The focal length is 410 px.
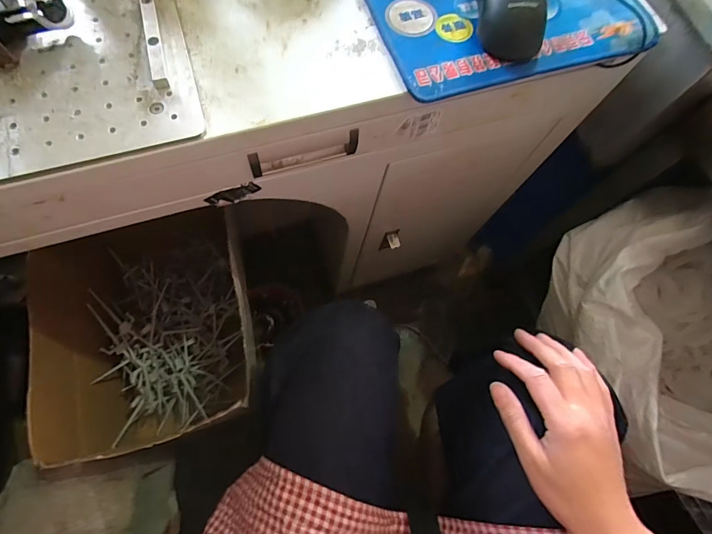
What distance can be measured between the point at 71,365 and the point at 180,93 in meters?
0.510

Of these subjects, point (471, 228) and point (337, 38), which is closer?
point (337, 38)

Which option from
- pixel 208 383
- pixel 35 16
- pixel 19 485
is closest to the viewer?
pixel 35 16

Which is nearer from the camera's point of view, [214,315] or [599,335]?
[599,335]

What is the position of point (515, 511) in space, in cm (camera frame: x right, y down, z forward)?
(15.3, 23.8, 42.5)

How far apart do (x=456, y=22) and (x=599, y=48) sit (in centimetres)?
13.4

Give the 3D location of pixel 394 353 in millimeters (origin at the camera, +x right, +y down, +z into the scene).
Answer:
(41, 97, 473)

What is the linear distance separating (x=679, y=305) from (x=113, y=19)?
815 mm

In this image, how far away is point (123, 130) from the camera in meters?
0.312

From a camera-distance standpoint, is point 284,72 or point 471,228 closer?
point 284,72

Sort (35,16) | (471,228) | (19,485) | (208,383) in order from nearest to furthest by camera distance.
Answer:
(35,16)
(19,485)
(208,383)
(471,228)

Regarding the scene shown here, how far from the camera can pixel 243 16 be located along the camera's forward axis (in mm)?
373

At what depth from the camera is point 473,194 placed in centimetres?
70.8

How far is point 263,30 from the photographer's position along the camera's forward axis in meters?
0.370

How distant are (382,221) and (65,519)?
641 millimetres

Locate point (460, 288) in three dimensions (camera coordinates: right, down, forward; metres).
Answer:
(0.252, 0.049, 1.037)

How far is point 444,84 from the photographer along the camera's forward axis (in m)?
0.365

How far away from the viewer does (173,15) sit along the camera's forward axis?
0.358 metres

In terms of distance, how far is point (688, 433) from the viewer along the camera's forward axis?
0.600 meters

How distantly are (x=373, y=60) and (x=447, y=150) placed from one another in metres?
0.177

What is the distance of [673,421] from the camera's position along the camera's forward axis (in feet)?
2.007

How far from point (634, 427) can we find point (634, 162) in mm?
350

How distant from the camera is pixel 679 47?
1.502 ft
